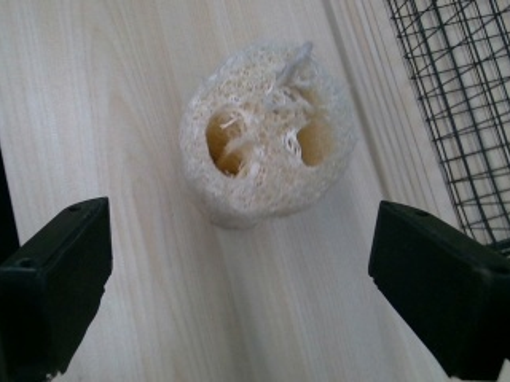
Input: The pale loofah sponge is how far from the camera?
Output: Approximately 12.5 centimeters.
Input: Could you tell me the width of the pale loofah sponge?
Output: Approximately 6.4 centimeters.
